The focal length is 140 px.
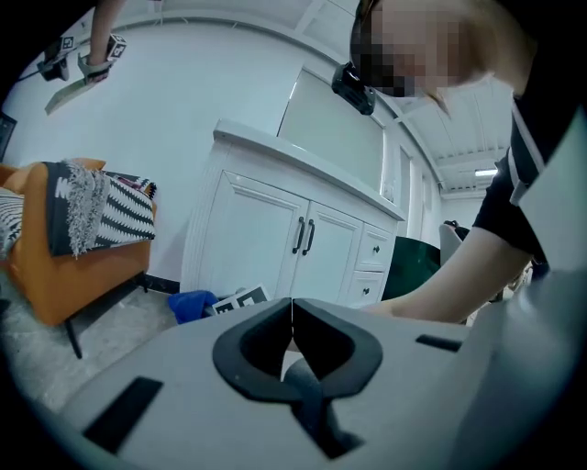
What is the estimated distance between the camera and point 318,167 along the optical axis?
0.426 metres

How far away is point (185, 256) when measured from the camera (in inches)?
12.34

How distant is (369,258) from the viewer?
618 mm

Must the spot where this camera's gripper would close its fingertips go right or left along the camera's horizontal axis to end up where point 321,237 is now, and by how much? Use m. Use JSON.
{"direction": "right", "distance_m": 0.098}

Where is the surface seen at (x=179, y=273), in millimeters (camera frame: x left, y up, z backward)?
(688, -252, -689)

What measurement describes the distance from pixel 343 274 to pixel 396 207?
0.479 m

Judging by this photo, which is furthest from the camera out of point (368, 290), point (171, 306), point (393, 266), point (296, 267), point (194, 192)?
point (393, 266)

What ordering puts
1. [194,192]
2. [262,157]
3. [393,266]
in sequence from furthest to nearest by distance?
[393,266] → [194,192] → [262,157]

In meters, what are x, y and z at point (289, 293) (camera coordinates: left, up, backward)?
(0.010, -0.210, -0.450)

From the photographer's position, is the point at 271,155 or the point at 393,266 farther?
the point at 393,266

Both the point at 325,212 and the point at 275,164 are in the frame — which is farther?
the point at 325,212

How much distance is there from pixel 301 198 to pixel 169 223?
2.579 ft

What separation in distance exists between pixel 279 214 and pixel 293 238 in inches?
3.49

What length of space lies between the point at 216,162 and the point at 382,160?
87.14 inches

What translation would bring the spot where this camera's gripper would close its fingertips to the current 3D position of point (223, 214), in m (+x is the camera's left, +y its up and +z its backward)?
(0.195, 0.101, -0.243)

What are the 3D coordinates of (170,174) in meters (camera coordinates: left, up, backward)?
(0.738, 0.346, -0.641)

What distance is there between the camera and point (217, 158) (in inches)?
13.05

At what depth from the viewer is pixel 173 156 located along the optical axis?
63.9cm

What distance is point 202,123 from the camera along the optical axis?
2.262 feet

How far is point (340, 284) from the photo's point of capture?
548mm

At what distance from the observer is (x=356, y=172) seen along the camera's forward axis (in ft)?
4.754

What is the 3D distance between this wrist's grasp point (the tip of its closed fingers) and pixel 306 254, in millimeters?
363

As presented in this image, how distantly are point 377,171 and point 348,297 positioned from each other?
1.803 m

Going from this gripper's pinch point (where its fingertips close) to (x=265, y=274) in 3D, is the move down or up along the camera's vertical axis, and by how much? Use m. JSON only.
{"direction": "down", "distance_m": 0.080}

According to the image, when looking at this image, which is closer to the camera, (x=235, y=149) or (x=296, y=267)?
(x=235, y=149)

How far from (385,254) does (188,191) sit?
1.205 metres

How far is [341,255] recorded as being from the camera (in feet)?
1.767
